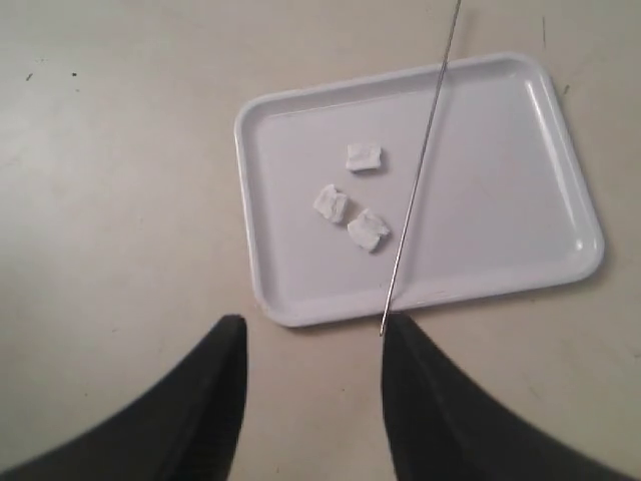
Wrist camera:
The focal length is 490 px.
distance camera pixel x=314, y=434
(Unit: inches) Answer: ~13.8 in
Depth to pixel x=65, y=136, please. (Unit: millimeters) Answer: ~434 mm
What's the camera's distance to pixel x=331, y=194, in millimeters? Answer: ~392 mm
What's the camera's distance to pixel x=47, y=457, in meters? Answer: ~0.063 m
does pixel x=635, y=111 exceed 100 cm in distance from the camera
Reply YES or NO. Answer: NO
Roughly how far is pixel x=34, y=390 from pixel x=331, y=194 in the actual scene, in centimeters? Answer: ~26.7 cm
